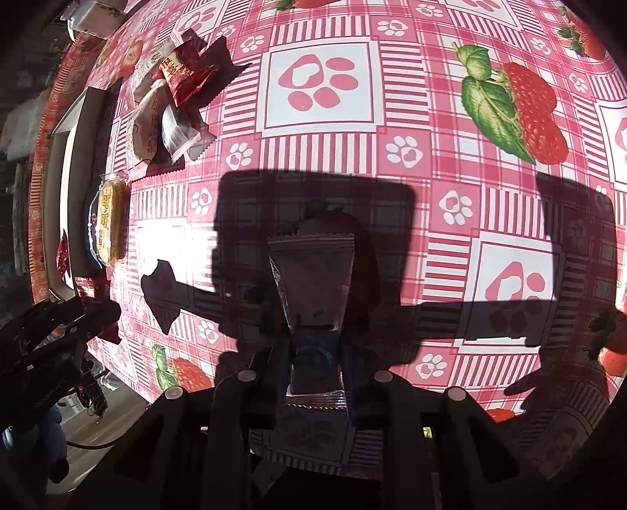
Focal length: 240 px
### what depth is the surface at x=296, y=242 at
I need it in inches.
about 3.8 inches

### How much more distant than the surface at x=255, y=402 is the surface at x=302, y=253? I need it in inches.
about 1.1 inches

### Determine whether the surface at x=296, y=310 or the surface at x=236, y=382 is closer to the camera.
the surface at x=236, y=382

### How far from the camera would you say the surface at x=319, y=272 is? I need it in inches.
about 3.8 inches

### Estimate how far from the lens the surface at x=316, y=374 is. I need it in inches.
about 4.2 inches

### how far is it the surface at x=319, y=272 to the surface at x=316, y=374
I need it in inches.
about 2.0 inches

